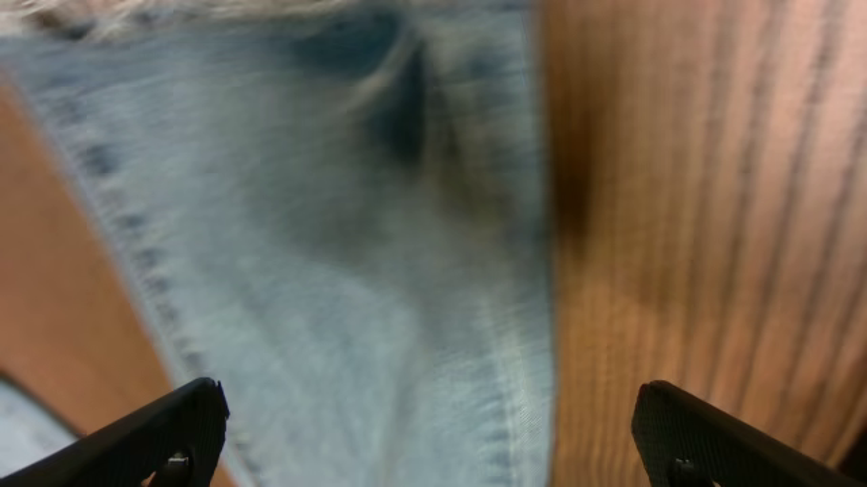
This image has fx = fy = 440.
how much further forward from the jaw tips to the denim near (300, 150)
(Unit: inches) about 1.4in
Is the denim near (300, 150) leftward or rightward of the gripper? left
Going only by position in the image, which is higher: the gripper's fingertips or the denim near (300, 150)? the denim near (300, 150)
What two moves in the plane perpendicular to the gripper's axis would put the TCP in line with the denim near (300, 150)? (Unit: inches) 1.3in left, 1.8in up
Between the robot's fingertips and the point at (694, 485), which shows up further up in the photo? the robot's fingertips
